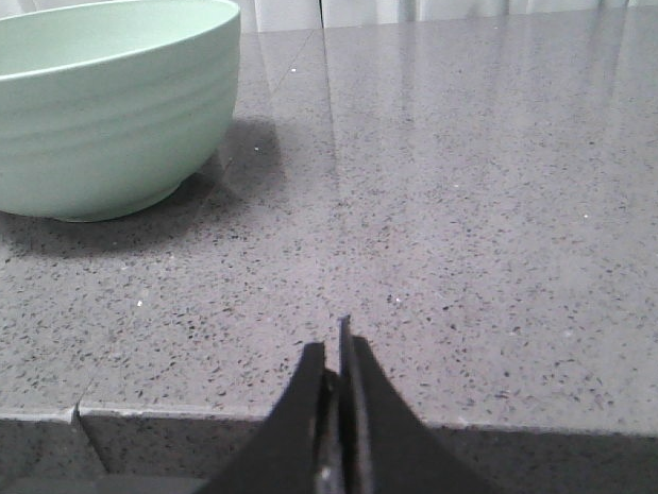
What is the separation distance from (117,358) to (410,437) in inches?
6.43

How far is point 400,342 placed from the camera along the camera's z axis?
202 millimetres

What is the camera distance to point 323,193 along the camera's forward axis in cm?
30.7

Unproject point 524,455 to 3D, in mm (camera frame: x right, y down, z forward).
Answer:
(63, 67, 172)

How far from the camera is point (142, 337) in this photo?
218mm

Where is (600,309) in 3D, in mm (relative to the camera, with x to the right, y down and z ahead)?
(106, 24, 207)

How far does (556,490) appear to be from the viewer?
17.8cm

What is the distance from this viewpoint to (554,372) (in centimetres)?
18.4

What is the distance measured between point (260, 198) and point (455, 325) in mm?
150

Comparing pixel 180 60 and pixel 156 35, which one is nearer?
pixel 180 60

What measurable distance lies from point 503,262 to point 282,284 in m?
0.101

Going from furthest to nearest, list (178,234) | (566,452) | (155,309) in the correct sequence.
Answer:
(178,234), (155,309), (566,452)

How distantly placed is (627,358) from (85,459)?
0.657ft

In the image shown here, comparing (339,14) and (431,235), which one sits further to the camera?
(339,14)

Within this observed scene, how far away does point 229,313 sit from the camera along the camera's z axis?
22.4 cm

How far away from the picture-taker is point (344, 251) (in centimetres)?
25.6

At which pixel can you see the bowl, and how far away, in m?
(108,113), 0.227 m

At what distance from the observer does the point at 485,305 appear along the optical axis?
0.215 m
